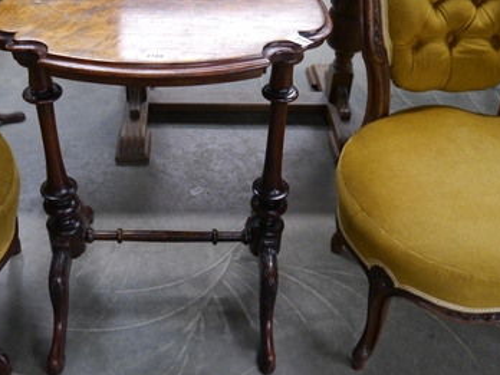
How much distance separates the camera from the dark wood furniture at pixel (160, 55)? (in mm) 1343 mm
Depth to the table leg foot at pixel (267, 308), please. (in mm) 1666 mm
